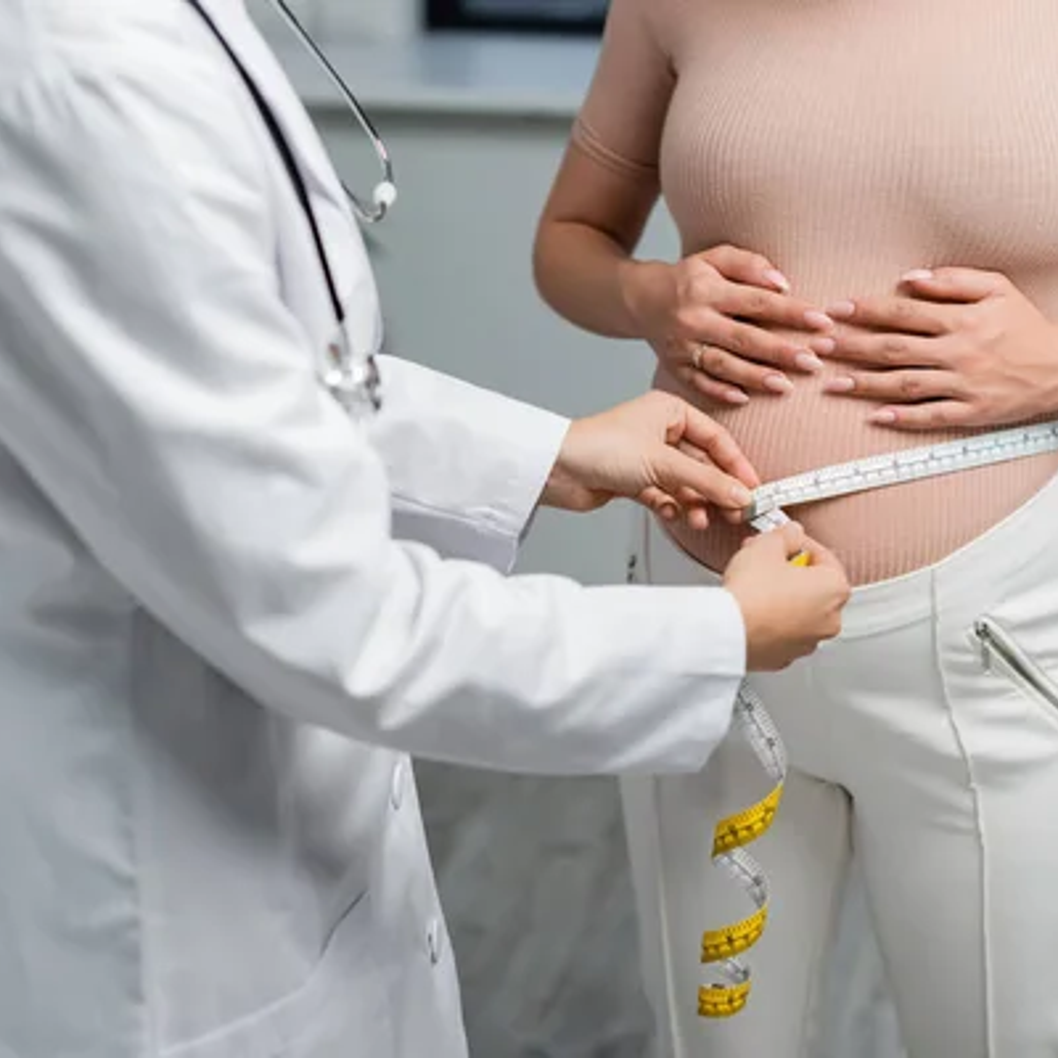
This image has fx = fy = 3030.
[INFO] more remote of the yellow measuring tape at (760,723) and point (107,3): The yellow measuring tape at (760,723)
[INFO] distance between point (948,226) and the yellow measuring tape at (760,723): 0.32 meters
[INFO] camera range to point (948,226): 1.83 meters
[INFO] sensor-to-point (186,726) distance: 1.54 meters
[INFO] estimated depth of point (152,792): 1.54 meters
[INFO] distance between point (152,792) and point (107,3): 0.40 meters
